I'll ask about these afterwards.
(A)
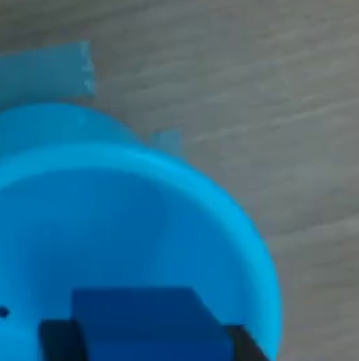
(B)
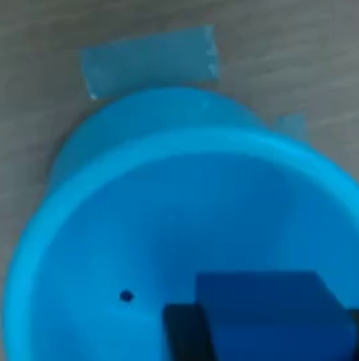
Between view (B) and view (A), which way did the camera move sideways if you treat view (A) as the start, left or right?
left
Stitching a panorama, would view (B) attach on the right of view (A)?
no
